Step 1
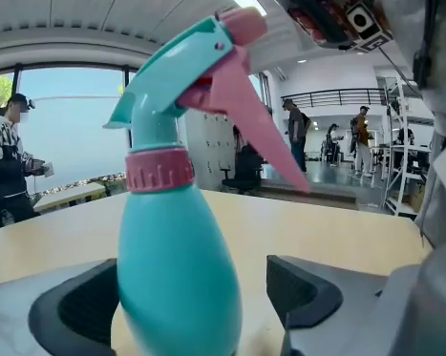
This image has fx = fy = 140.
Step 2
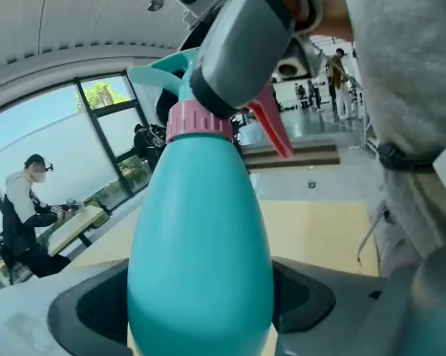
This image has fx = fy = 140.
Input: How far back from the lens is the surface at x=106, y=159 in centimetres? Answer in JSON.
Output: {"answer_cm": 193}
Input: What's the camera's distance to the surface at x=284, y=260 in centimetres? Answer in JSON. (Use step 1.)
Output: {"answer_cm": 12}
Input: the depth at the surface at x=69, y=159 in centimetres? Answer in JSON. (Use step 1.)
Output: {"answer_cm": 137}
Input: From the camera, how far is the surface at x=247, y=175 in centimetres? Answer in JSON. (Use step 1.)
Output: {"answer_cm": 255}
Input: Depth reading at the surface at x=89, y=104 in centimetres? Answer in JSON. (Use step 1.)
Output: {"answer_cm": 152}
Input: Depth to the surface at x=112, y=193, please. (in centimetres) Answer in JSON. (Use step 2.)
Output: {"answer_cm": 199}
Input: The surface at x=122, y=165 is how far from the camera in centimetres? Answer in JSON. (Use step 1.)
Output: {"answer_cm": 204}
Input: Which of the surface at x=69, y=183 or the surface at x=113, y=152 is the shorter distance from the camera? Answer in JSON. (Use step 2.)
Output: {"answer": "surface at x=69, y=183"}
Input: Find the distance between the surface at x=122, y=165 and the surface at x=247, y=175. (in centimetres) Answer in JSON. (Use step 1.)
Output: {"answer_cm": 216}
